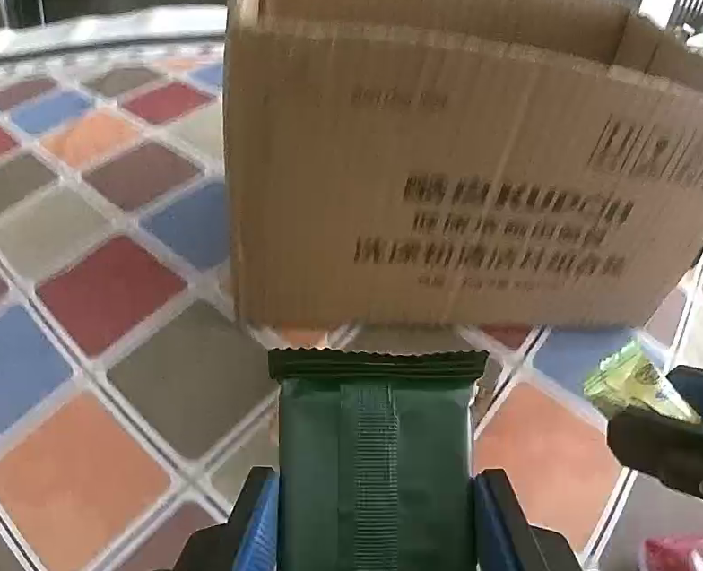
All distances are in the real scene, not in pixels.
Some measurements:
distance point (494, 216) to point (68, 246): 23.9 cm
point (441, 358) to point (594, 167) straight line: 12.5 cm
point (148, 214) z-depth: 32.1 cm
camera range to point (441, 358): 12.9 cm
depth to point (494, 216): 22.1 cm
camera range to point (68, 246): 29.7 cm
